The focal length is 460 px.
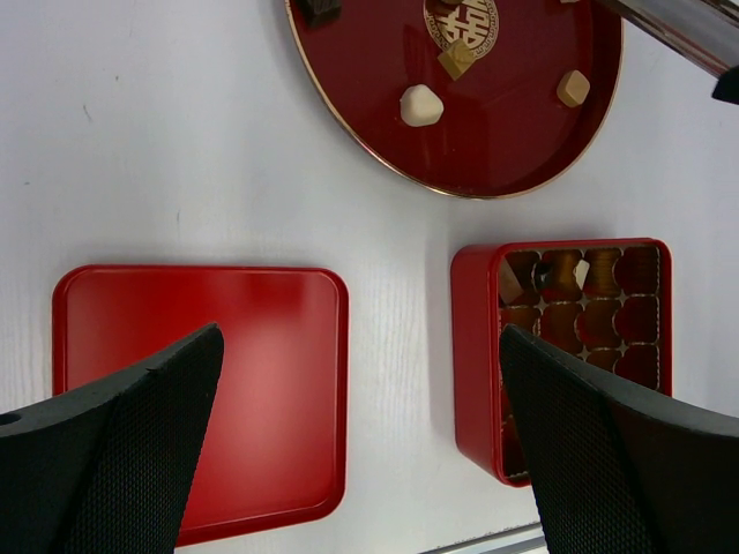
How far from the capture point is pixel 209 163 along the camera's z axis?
0.996ft

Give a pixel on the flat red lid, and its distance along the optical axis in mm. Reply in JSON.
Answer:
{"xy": [273, 392], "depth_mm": 323}

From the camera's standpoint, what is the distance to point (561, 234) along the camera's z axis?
413 mm

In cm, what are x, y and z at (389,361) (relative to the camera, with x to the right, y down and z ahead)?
(1.5, 6.5, 35.7)

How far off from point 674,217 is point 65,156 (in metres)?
0.536

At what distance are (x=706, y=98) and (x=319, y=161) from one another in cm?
43.0

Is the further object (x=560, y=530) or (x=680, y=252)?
(x=680, y=252)

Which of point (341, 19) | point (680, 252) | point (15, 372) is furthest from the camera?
point (680, 252)

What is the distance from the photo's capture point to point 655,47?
44.6 cm

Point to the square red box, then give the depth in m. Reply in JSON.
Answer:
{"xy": [473, 347], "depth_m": 0.347}

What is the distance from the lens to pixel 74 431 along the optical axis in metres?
0.073

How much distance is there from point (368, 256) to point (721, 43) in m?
0.239

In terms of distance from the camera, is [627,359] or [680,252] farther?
[680,252]

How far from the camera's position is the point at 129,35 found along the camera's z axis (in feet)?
0.930

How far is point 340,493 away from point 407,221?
0.215 meters

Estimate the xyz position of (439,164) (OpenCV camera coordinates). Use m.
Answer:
(0.055, -0.091, 0.360)

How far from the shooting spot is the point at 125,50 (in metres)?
0.283

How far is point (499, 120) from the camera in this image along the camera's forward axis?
1.244 ft

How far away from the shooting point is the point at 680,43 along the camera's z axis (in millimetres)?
242
